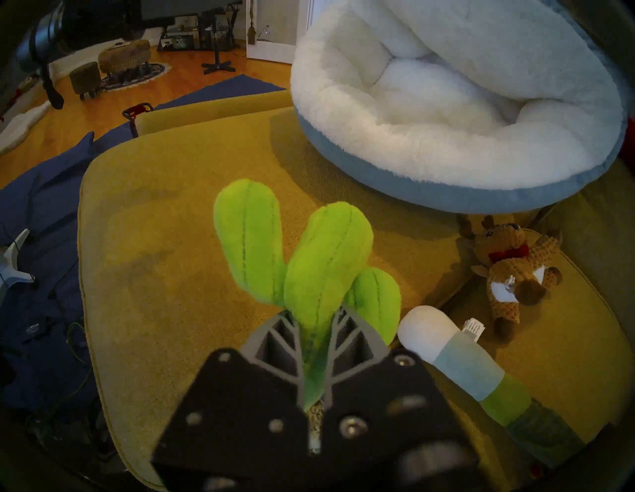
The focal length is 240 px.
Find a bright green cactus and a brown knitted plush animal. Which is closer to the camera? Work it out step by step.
Bright green cactus: at (327, 272), depth ~ 9.9 cm
Brown knitted plush animal: at (517, 270), depth ~ 23.7 cm
Depths: 9.9 < 23.7
Closer to the camera: bright green cactus
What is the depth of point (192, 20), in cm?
300.2
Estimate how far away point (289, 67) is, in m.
2.81
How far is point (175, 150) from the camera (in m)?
0.40
